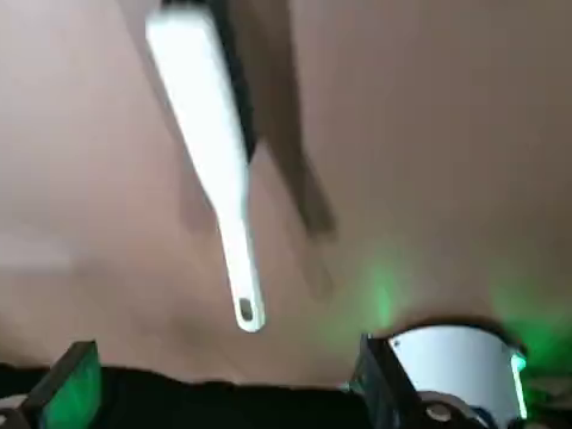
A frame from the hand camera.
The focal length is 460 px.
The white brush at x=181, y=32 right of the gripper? No.
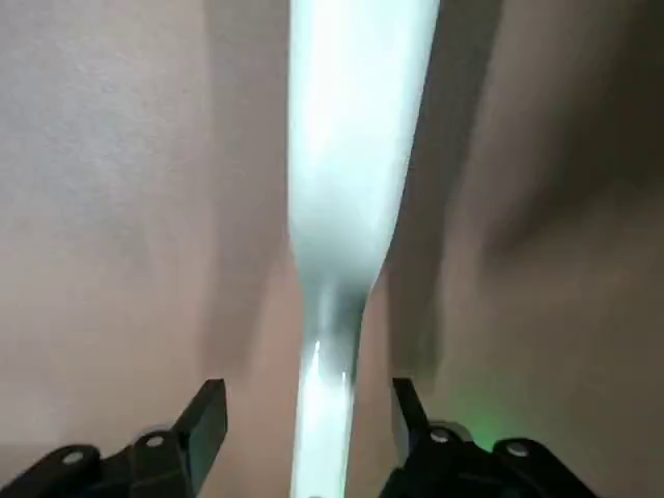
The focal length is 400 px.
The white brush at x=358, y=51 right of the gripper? Yes.
